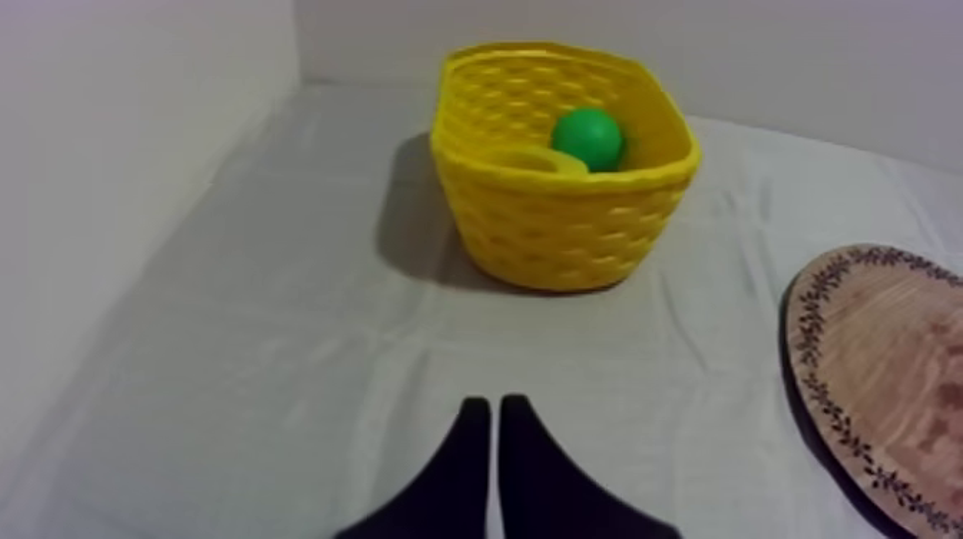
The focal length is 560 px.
**Question:** Report the point-to-point distance between the yellow basket near <559, 231> and the green fruit near <586, 134>. Report lengths in millimeters.
**Answer:** 174 mm

**Question:** Width of the yellow basket near <559, 231> please. Report lengths in millimeters.
**Answer:** 171 mm

**Question:** Which has the larger depth value, the yellow basket near <559, 231> or the green fruit near <586, 134>?
**Answer:** the green fruit

